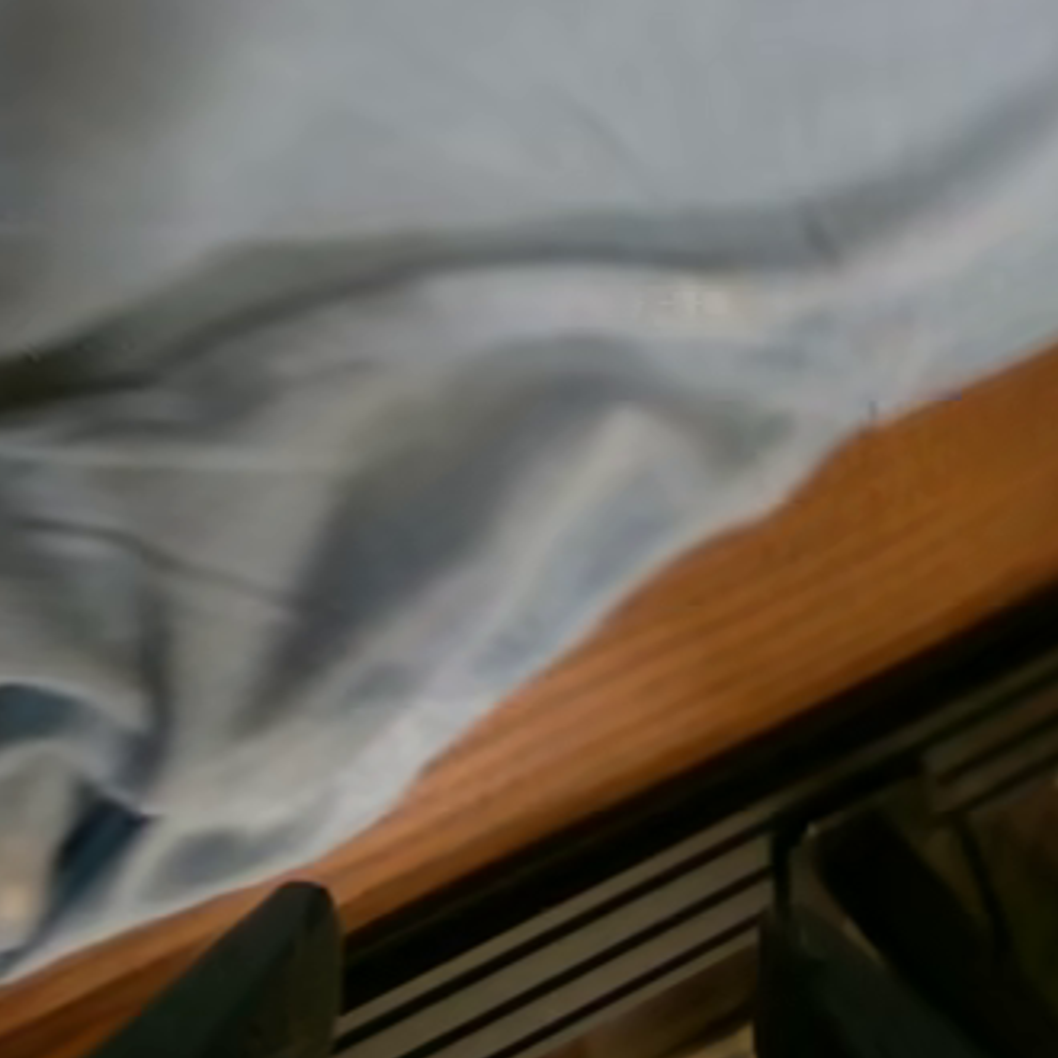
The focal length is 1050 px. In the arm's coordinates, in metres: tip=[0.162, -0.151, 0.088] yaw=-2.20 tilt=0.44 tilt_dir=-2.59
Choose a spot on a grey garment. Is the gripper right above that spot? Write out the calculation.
Grey garment: at (161, 347)
Where the gripper would land: (306, 443)
Error right in the picture ~ -0.019 m
Error up in the picture ~ 0.019 m
Picture right, in the arm's axes = (cos(yaw), sin(yaw)) = (cos(-2.20), sin(-2.20)) = (-0.589, -0.808)
Picture up, in the arm's axes = (-sin(yaw), cos(yaw)) = (0.808, -0.589)
Move = error right * picture right + error up * picture up = -0.019 * (-0.589, -0.808) + 0.019 * (0.808, -0.589) = (0.027, 0.004) m
Goal = tip + move = (0.162, -0.151) + (0.027, 0.004) = (0.189, -0.147) m
Length of the move = sqrt(0.027**2 + 0.004**2) = 0.027 m
Lined up (within 0.02 m)? 0.027 >= 0.02, so no
